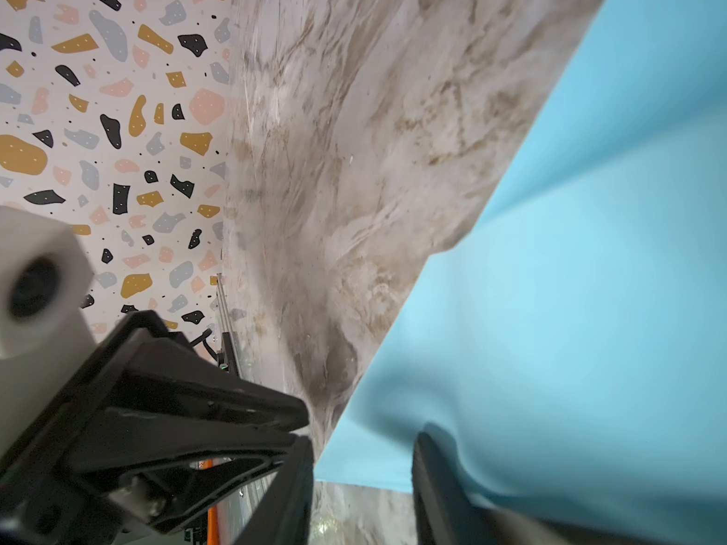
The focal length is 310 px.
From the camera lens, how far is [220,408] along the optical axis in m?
0.145

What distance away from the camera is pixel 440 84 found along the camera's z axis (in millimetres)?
91

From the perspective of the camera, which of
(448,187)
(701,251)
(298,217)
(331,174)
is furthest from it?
(298,217)

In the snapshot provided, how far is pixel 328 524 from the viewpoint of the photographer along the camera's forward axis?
161mm

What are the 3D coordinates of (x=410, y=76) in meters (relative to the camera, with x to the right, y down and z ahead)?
(0.015, -0.061, 0.103)

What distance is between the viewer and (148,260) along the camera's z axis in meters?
0.627

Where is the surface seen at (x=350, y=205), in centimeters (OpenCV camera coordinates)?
(-0.6, -2.8, 14.0)

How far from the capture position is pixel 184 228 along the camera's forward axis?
24.97 inches

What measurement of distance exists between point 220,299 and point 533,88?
2.180 ft

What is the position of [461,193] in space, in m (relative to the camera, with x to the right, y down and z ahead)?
(0.026, -0.020, 0.084)

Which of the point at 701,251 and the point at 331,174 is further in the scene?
the point at 331,174

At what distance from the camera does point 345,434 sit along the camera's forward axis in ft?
0.401

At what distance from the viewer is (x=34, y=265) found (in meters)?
0.095

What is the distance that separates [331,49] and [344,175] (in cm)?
6.5

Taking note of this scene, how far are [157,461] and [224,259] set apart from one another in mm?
492

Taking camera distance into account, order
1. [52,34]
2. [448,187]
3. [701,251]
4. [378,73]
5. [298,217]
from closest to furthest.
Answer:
1. [701,251]
2. [448,187]
3. [378,73]
4. [298,217]
5. [52,34]

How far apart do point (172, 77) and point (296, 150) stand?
1.670 ft

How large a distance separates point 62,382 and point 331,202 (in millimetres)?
136

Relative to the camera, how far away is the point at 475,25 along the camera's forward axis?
0.080 metres

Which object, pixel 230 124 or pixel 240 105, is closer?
pixel 240 105

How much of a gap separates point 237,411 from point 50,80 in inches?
25.42

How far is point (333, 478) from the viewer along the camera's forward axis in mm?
136

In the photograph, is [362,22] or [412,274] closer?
[412,274]
